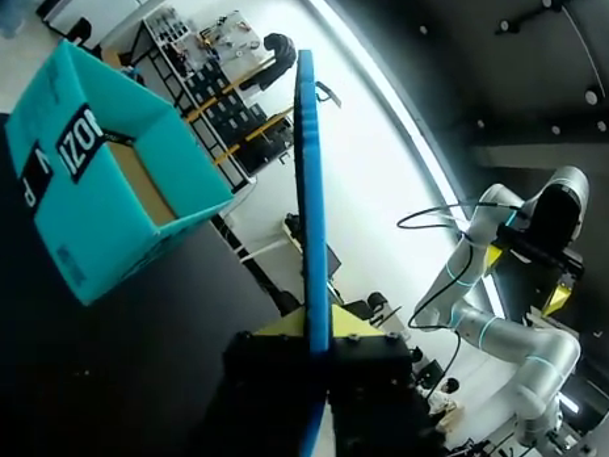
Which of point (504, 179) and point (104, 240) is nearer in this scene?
point (104, 240)

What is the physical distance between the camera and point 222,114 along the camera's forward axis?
8.354 feet

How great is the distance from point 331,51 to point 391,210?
207.2 cm

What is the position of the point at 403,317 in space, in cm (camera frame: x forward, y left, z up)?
(348.3, -133.7, -122.8)

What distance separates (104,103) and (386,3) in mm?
3590

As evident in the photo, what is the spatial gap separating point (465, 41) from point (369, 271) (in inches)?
116.67

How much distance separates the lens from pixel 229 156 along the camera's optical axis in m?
2.505

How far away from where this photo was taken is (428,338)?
11.636ft

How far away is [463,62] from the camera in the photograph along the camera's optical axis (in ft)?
7.705

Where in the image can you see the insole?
(310, 191)

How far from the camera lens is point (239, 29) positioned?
2.692m

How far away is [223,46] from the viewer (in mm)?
2722

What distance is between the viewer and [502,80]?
205.6 cm

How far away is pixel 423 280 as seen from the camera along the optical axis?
3401 mm

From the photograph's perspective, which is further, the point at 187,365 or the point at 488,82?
the point at 488,82

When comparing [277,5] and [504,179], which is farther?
[504,179]

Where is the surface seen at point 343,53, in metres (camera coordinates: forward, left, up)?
(2.819, -0.451, 2.093)

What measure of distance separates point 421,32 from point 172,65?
3007 mm
